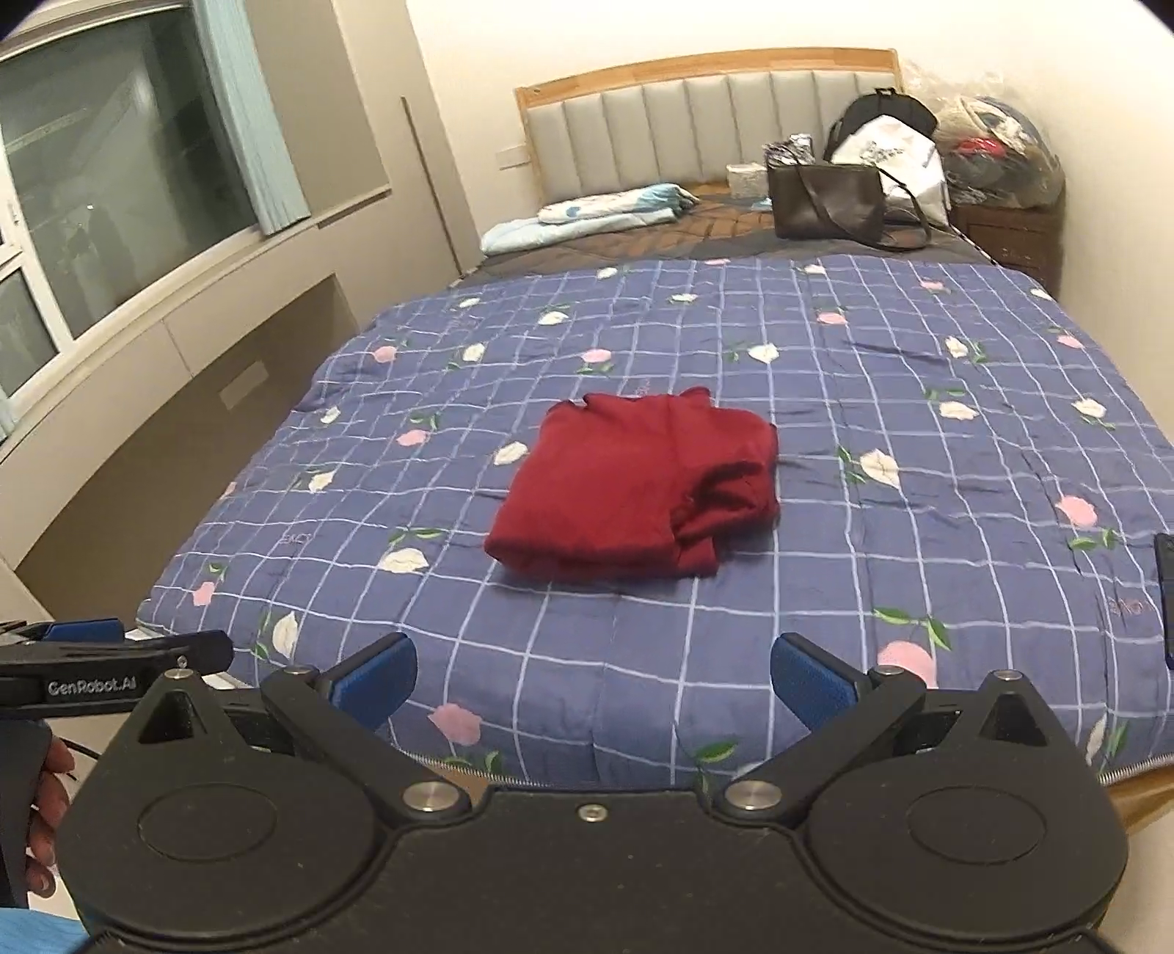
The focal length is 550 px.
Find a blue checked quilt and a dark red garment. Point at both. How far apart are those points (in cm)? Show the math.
Blue checked quilt: at (879, 412), depth ≈ 59.0 cm
Dark red garment: at (637, 483), depth ≈ 51.2 cm
Gap across the image ≈ 31.5 cm
Depth gap = 59.0 - 51.2 = 7.8 cm
Distance = sqrt(gap across the image^2 + depth gap^2) = sqrt(31.5^2 + 7.8^2) = 32.5 cm
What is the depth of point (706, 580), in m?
0.464
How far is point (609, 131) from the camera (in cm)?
174.7
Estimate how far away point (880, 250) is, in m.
1.054
